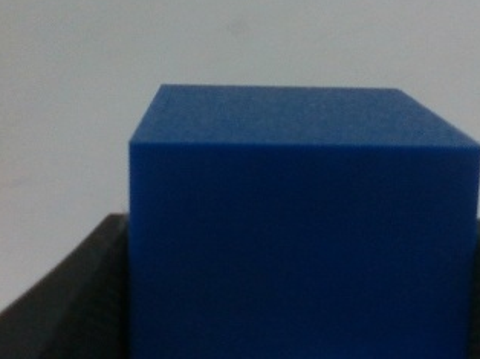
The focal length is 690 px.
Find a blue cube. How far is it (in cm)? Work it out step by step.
Pixel: (303, 216)
Endpoints: (130, 222), (474, 222)
Apparent size = 474 − 130 = 344 px
Real size ≈ 5.2 cm
Depth = focal length × real size ÷ apparent size = 690 × 5.2 ÷ 344 = 10.4 cm
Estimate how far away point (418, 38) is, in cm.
30.7
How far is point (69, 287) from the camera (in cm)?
9.1
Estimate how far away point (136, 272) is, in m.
0.10
